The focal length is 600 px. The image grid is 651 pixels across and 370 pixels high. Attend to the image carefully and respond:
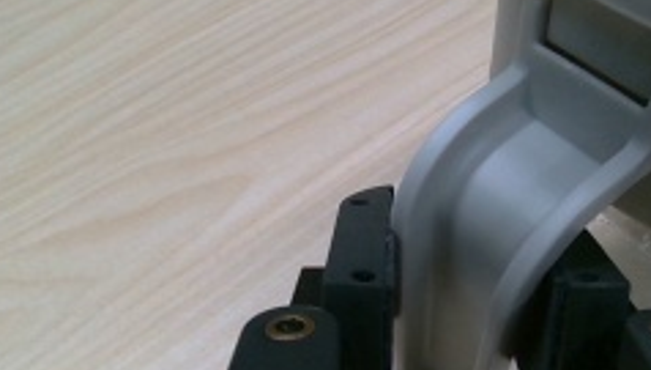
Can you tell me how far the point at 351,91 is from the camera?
8.65 inches

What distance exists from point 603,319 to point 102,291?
15.1cm

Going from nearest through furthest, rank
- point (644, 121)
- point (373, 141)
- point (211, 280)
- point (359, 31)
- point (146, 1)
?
1. point (644, 121)
2. point (211, 280)
3. point (373, 141)
4. point (359, 31)
5. point (146, 1)

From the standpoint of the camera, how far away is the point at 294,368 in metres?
0.068

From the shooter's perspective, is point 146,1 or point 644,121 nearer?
point 644,121

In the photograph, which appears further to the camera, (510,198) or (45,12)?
(45,12)

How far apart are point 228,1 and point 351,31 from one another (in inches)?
2.30

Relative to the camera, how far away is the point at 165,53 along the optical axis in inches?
9.85

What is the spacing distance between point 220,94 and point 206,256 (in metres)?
0.070

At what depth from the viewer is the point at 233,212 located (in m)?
0.194

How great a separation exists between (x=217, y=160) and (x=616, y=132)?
15.2 centimetres

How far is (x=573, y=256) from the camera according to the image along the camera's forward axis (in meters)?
0.081

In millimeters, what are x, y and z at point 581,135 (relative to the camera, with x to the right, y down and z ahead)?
(37, -7, 84)

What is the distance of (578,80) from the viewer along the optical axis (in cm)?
8.1

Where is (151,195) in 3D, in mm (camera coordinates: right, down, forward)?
(-56, 4, 205)

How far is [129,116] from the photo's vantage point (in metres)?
0.231

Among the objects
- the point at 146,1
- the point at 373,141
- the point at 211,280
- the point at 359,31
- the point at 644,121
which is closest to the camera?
the point at 644,121

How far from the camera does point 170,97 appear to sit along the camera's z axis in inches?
9.19

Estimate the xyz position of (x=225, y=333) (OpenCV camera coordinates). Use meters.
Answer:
(-0.027, 0.041, 0.168)

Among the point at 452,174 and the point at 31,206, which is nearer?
the point at 452,174

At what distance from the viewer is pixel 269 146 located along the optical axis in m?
0.210

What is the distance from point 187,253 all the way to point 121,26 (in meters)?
0.124

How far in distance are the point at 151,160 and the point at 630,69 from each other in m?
0.171
